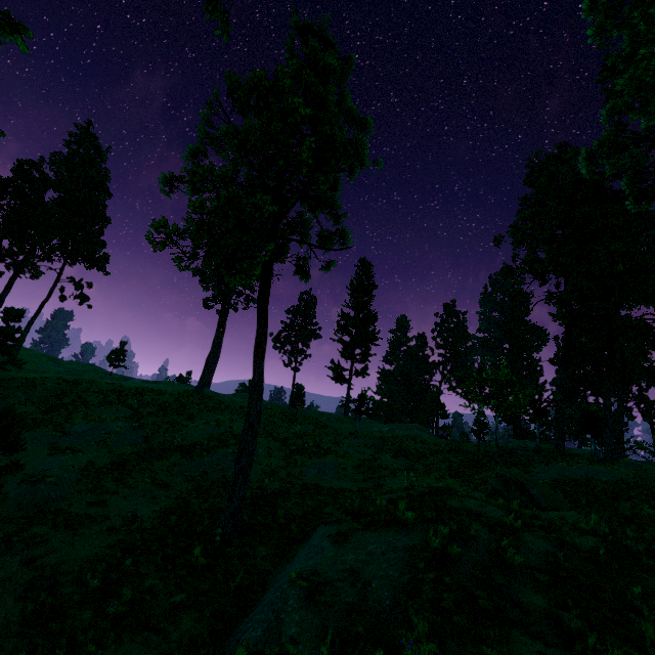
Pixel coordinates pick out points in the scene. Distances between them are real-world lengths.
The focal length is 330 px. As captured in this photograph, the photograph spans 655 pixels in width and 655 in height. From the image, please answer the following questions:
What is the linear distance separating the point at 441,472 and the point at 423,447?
23.1ft

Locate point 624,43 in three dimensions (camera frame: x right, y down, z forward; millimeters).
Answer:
(12858, -12283, 14164)

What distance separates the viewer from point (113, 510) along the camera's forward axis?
12820 mm

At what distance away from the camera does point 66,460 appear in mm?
15086

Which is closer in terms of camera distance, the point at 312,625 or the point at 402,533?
the point at 312,625

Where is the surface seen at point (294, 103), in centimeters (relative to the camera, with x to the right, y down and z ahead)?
(-118, -790, 1157)

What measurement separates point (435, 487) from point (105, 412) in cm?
2482

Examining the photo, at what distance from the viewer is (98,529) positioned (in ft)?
36.3

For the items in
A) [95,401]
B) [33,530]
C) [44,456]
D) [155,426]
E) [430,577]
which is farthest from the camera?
[95,401]

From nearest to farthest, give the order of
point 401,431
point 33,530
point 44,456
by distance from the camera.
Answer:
point 33,530 < point 44,456 < point 401,431

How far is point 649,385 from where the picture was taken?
173 feet

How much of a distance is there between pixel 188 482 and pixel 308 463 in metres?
6.91

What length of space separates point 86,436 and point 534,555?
21842mm

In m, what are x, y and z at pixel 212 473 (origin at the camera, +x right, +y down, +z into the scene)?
(-6.42, 8.13, 18.25)

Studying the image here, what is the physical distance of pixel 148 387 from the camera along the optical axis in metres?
35.2

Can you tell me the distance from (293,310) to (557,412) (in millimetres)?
42144

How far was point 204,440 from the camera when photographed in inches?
882

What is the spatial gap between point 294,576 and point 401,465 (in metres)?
18.2

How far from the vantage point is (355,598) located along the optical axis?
6.33 meters

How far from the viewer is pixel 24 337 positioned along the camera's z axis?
24422mm

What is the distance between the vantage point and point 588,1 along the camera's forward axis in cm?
1728

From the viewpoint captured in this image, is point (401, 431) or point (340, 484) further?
point (401, 431)

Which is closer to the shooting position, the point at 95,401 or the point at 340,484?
the point at 340,484
